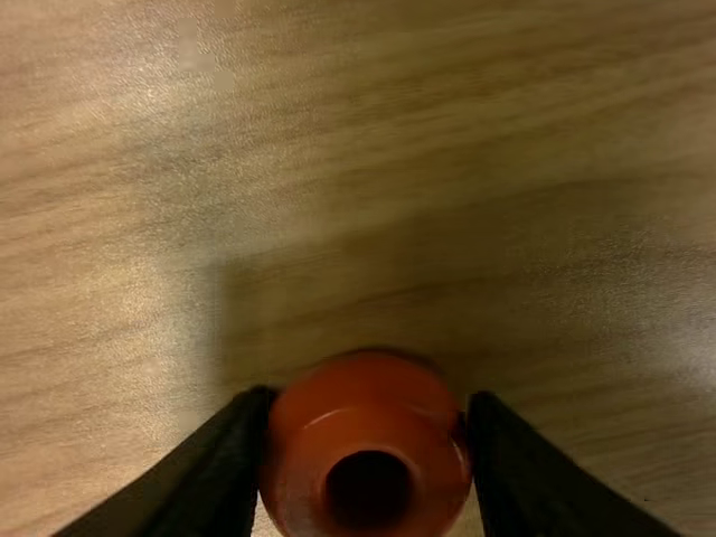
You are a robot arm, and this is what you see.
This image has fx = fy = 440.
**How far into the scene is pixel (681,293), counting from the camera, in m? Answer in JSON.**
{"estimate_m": 0.097}

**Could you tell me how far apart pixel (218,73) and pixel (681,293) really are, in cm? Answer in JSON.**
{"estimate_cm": 10.8}

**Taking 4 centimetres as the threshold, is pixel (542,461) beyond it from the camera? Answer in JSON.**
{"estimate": true}

